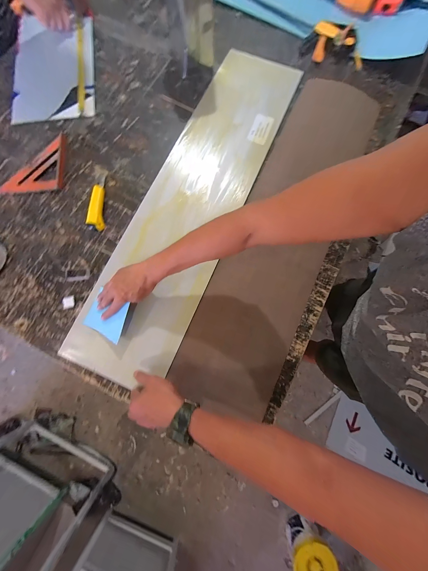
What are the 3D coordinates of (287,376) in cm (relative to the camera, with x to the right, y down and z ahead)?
(17.6, 21.6, 49.9)

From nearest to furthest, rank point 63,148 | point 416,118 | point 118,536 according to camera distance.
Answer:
point 63,148, point 118,536, point 416,118

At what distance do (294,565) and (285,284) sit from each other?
1518mm

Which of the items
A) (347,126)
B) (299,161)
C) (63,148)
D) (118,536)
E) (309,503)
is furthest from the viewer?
(118,536)

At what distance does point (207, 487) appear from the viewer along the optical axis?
131.0 centimetres

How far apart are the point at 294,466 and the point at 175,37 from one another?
1209 millimetres

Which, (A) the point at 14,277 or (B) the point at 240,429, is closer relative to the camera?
(B) the point at 240,429

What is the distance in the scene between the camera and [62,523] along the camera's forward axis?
1.090 meters

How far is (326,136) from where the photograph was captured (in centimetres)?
71.1

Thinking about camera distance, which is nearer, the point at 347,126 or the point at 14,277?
the point at 14,277

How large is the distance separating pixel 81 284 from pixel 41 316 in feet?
0.389

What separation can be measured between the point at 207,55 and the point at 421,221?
2.793 feet

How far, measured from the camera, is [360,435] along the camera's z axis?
1117mm

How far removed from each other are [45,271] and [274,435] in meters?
0.626

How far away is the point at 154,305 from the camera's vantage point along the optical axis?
520 millimetres

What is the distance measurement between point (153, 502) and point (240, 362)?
4.615ft

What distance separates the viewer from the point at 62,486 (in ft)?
3.879

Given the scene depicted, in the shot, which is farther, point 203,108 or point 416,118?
point 416,118

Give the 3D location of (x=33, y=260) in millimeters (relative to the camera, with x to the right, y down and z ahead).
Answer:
(-465, -65, 540)

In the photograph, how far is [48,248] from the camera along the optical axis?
0.545 m

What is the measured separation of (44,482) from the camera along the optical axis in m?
1.153

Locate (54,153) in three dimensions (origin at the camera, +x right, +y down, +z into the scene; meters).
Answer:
(-0.461, -0.383, 0.604)

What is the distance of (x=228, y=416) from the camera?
0.449 metres
